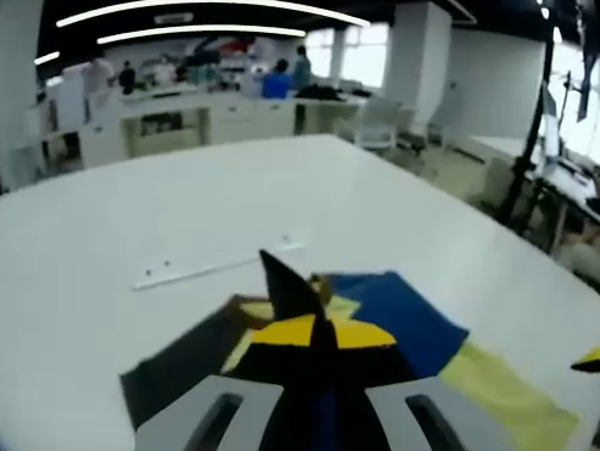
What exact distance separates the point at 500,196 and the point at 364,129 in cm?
165.9

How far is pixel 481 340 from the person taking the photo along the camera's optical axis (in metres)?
0.250

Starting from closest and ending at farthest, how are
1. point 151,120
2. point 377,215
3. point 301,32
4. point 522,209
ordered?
point 377,215
point 522,209
point 151,120
point 301,32

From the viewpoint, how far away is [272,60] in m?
5.107

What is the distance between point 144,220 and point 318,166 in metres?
0.480

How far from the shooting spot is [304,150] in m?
0.842

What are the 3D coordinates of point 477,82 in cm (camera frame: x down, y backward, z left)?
(-250.5, -325.9, -311.6)

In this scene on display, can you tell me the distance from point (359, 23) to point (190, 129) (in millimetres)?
4096

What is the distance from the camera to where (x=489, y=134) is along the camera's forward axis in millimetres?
3387

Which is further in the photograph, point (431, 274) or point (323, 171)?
point (323, 171)

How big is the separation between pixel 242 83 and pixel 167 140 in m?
1.678

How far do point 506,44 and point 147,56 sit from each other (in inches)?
284.97

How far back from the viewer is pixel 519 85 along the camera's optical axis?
2.630m

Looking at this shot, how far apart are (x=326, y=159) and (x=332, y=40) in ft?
19.531

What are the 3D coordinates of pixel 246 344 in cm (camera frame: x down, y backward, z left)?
(12.7, -25.4, 5.9)

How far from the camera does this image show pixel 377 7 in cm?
354.5

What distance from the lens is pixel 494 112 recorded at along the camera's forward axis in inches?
125.26

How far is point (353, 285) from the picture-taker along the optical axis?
0.337m

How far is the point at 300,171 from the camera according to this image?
2.240ft

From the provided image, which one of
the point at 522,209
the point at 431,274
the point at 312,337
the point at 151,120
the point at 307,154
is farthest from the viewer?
the point at 151,120

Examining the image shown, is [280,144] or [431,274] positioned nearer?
[431,274]

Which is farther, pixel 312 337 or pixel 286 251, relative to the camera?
pixel 286 251

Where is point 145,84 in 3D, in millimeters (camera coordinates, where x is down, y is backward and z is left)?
(-2846, -4138, 3331)
